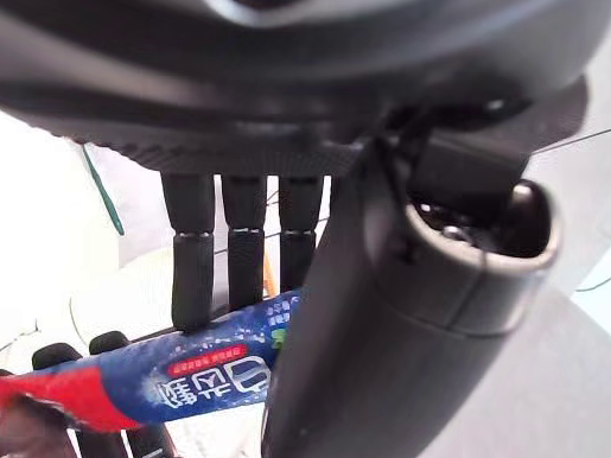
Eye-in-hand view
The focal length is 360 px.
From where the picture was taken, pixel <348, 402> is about 6cm away.
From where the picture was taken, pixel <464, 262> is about 5cm away.
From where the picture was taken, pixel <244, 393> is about 11cm away.
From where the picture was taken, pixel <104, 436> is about 16cm away.
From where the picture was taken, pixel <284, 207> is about 14cm away.
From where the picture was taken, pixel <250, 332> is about 11cm away.
